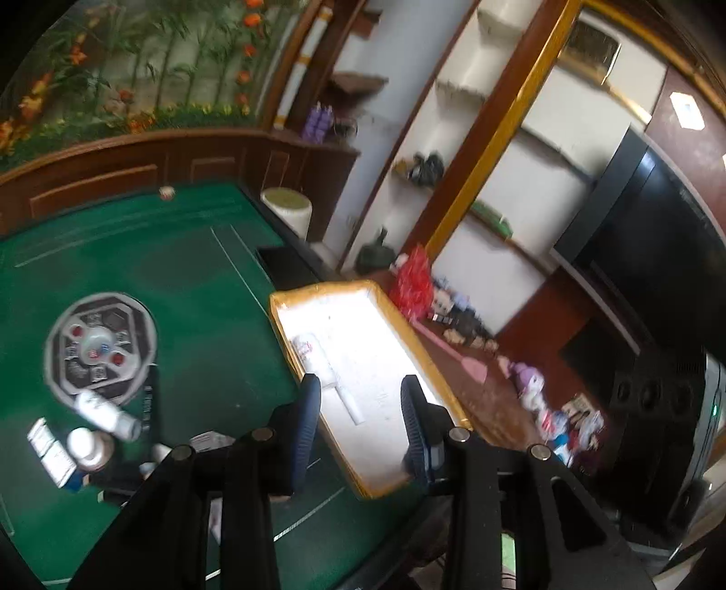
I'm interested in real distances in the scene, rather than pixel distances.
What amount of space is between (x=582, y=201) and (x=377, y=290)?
0.993 m

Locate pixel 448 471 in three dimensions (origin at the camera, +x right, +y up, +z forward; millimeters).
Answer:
(29, -54, 77)

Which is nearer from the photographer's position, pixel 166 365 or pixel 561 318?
pixel 166 365

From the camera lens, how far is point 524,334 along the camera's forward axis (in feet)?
3.621

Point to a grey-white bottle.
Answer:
[107,415]

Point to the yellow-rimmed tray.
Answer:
[411, 345]

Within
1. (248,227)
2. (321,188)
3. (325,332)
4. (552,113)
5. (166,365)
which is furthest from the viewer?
(321,188)

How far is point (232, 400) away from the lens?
0.921 ft

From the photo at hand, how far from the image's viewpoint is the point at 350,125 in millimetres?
1332

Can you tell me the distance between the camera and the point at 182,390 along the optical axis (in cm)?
25.8

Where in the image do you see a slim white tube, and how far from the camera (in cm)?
[346, 400], 32.1 cm

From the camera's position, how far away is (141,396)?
0.744ft

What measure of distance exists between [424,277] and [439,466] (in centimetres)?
106.0

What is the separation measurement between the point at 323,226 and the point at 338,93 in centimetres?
84.0

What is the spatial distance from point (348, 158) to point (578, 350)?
4.980 feet

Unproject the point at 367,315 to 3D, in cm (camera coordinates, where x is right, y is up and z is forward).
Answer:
(1.1, -1.6, 42.0)

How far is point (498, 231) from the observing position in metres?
1.050

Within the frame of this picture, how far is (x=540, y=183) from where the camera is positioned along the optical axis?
882mm

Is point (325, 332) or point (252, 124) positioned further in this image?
point (252, 124)

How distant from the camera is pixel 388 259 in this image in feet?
4.482
